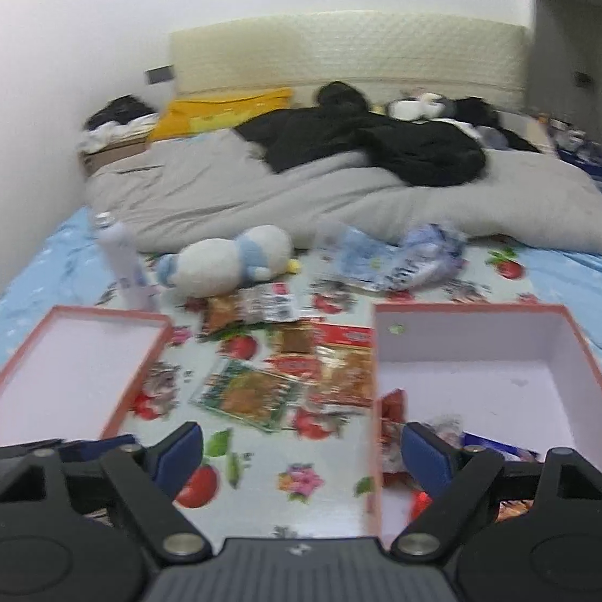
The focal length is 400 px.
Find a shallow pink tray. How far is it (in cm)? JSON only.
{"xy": [73, 380], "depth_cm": 63.9}
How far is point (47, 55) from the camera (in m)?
1.280
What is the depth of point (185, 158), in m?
1.185
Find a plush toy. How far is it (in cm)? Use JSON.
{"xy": [213, 266], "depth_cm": 69.7}
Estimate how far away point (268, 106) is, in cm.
166.2
